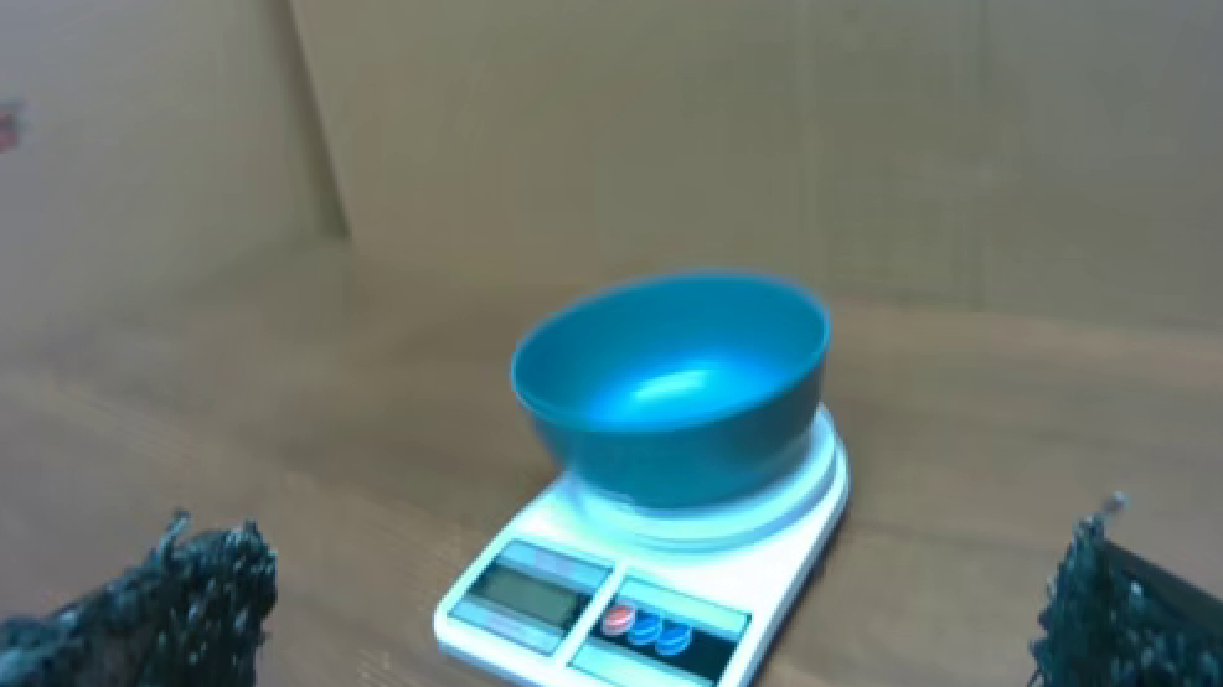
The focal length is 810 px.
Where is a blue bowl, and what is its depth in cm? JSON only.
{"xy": [666, 378], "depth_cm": 48.9}
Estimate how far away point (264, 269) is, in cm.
101.5
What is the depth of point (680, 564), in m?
0.38
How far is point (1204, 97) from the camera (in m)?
0.51
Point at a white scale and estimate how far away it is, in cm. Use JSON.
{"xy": [616, 603], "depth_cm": 36.7}
